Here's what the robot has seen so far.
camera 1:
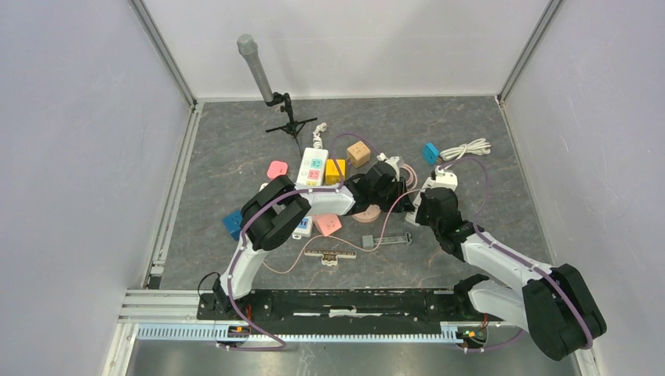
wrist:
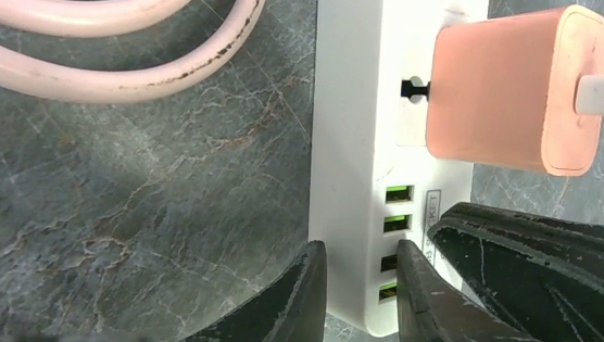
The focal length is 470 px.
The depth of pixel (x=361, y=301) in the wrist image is 14 centimeters.
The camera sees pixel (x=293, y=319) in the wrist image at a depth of 9 centimeters.
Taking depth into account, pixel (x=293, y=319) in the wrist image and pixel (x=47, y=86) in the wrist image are 7 centimeters apart.
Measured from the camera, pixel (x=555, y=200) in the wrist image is 26 centimeters away.
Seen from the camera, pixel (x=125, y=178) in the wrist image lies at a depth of 13 centimeters.
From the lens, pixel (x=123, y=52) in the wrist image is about 12 centimeters away.
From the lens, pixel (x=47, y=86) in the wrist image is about 10 centimeters away.
